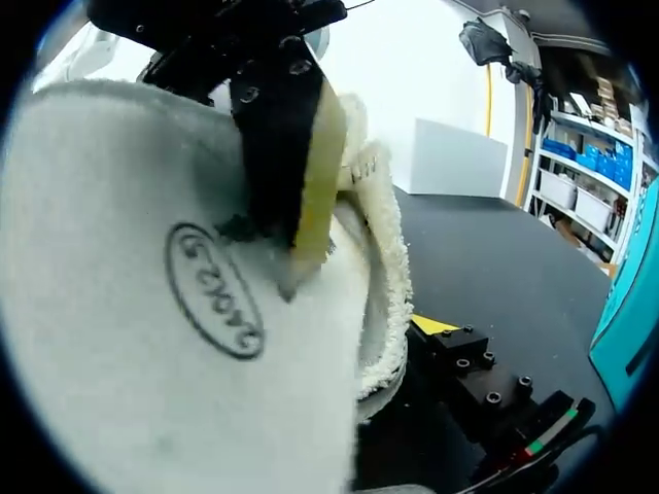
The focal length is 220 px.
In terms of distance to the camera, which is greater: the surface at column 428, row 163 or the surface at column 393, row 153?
The surface at column 393, row 153.
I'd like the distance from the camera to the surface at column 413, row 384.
About 77 millimetres.
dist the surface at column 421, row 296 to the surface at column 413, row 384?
About 81 millimetres.
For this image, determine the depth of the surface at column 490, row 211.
About 320 millimetres.
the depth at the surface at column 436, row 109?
About 1343 millimetres.
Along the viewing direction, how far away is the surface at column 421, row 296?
About 148 millimetres.
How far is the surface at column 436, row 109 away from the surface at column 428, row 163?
About 1507 millimetres.
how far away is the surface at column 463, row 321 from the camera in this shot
About 123 millimetres.
